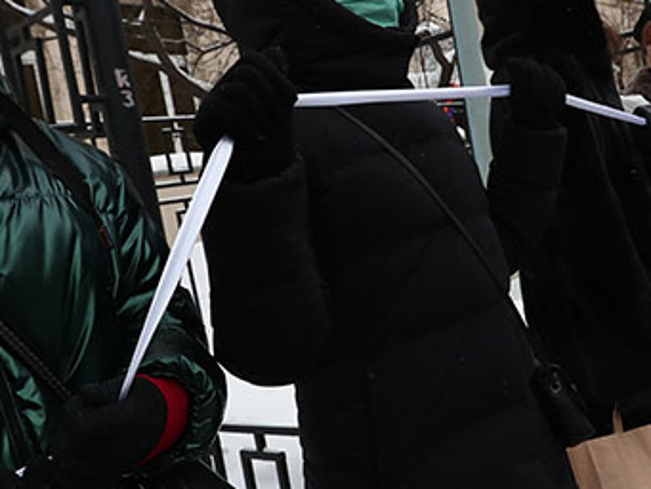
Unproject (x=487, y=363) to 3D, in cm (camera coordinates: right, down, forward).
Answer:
(31, 23, 153)

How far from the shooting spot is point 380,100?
147cm

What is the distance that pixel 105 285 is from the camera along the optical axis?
1.33 m

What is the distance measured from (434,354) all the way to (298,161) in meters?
0.45

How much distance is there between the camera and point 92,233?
132 centimetres

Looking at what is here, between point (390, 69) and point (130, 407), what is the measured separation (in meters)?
0.81

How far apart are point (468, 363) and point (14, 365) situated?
2.52 feet

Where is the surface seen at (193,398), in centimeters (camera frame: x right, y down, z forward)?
(-20, 24, 131)

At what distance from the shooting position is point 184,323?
143 cm

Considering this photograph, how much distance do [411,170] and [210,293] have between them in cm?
46

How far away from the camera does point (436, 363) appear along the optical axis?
4.87 feet

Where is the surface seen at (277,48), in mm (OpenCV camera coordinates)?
(-70, -316, 1325)

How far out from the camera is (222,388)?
139cm

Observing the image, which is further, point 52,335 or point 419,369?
point 419,369

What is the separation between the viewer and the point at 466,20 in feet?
10.4

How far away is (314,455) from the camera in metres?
1.58

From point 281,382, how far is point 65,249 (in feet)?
1.34

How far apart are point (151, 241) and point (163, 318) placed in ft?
0.45

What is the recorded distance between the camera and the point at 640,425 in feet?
6.55
